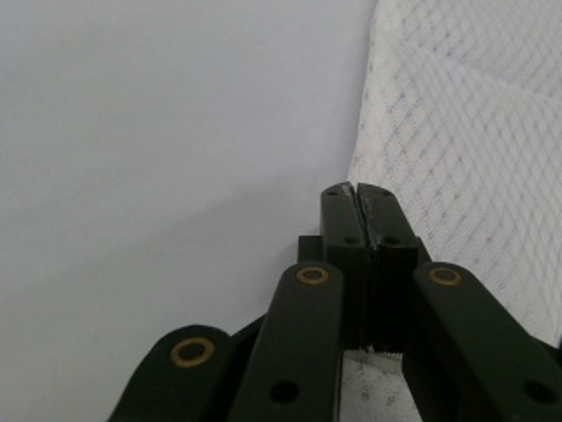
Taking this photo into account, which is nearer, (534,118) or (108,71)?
(108,71)

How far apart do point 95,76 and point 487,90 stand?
5.87 inches

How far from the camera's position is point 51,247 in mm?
111

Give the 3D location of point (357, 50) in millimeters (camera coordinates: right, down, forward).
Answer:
(30, -62, 145)

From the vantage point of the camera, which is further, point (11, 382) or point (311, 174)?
point (311, 174)

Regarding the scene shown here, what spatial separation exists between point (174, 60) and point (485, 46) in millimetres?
132

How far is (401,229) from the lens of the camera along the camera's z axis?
83mm

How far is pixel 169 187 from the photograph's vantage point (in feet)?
0.393

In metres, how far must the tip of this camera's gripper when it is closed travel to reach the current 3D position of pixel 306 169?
0.026

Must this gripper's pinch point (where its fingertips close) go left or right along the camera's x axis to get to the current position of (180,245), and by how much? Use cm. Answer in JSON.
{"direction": "left", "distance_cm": 5.0}

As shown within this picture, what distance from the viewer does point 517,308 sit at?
0.115 metres

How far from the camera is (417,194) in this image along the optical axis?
0.398ft

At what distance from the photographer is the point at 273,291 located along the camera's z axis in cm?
11.5

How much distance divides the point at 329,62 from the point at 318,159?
40 millimetres

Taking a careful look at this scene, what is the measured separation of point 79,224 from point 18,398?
45 millimetres

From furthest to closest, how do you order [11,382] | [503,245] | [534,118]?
[534,118] > [503,245] > [11,382]

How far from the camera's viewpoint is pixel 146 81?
12.9 centimetres

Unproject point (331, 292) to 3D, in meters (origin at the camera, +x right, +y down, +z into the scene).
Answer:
(0.009, 0.015, 0.068)

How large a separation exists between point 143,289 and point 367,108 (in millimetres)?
94

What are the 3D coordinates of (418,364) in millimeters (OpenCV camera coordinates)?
(27, 30, 72)

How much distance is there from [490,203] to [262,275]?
0.272 feet

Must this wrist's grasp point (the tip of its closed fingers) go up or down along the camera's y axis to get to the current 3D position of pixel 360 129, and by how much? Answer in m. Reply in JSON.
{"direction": "up", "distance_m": 0.030}

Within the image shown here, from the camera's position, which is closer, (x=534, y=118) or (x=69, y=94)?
(x=69, y=94)

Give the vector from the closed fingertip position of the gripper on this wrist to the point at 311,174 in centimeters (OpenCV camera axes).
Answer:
(-1.0, -1.4, 1.7)

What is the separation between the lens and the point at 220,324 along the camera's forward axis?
110 mm

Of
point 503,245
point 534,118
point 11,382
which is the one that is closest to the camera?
point 11,382

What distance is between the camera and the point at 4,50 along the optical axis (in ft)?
0.411
